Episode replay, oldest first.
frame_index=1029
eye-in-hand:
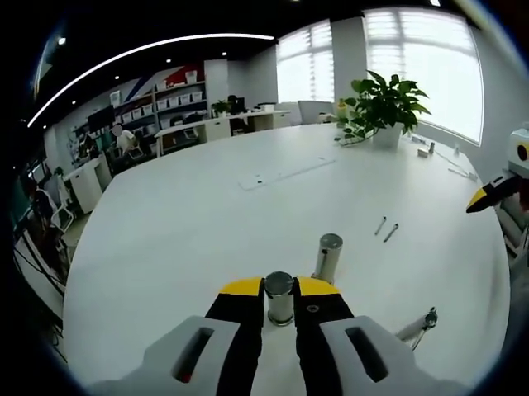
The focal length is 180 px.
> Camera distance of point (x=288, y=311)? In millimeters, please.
119 millimetres
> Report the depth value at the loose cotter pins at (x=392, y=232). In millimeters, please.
220 millimetres
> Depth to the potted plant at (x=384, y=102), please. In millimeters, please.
546 millimetres
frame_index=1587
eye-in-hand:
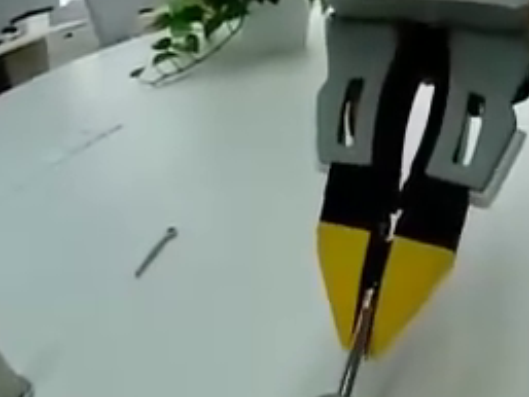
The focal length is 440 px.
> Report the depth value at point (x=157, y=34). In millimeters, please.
1302 millimetres
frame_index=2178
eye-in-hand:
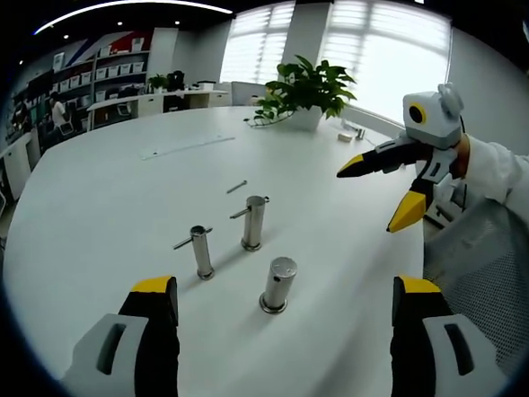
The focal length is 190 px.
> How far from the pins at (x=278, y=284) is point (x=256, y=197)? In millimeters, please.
95 millimetres
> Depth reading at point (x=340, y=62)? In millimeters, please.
1911 millimetres
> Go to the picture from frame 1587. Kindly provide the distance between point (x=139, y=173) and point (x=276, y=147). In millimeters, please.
135 millimetres
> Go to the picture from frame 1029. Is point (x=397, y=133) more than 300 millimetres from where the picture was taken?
yes
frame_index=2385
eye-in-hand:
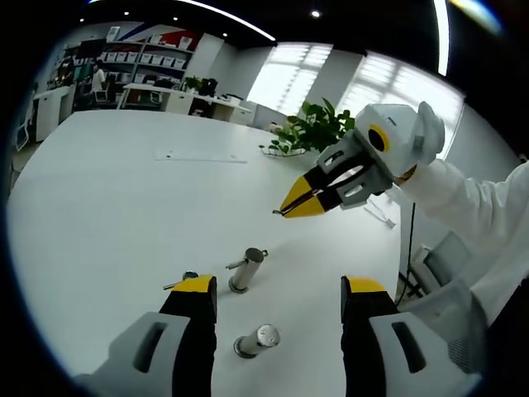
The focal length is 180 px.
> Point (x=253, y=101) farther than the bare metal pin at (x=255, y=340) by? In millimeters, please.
3548 millimetres
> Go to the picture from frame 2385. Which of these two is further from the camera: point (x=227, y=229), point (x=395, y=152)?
point (x=227, y=229)
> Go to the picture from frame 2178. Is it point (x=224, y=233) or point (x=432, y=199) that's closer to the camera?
point (x=432, y=199)
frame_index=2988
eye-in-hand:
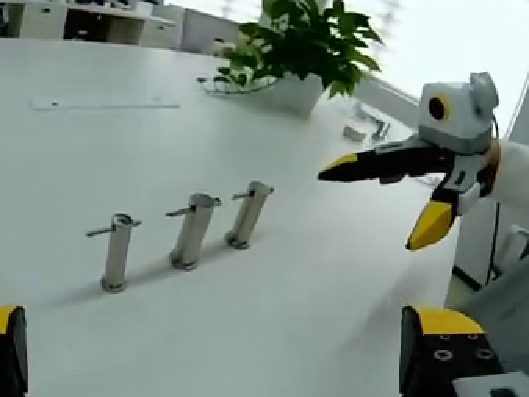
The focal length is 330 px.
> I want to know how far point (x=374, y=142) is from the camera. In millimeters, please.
1018 millimetres
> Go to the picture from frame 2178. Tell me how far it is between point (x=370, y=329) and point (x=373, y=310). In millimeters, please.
26 millimetres
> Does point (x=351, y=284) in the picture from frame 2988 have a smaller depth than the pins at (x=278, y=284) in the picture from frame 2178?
no
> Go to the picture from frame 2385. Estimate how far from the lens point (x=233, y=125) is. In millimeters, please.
1008 millimetres
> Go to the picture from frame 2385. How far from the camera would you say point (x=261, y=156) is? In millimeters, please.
676 millimetres
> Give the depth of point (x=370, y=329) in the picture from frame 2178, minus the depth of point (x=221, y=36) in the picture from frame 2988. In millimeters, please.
-1608 millimetres
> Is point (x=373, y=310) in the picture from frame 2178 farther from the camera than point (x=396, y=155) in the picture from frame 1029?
no
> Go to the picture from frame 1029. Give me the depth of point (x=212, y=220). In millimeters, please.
270 millimetres
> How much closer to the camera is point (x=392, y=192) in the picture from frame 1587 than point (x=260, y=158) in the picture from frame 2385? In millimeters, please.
495 millimetres
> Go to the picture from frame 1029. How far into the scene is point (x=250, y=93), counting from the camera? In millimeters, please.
4640 millimetres
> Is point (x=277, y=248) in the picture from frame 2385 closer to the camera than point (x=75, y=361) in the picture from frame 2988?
no
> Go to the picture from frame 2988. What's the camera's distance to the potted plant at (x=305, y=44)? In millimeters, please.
811 millimetres
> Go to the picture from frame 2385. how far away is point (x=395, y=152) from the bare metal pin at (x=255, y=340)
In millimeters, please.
185 millimetres
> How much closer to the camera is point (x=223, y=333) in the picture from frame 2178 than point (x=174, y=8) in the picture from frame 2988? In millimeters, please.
3330 millimetres
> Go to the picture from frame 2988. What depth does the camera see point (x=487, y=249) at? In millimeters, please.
2017 millimetres
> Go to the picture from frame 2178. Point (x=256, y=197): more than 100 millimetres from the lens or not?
yes
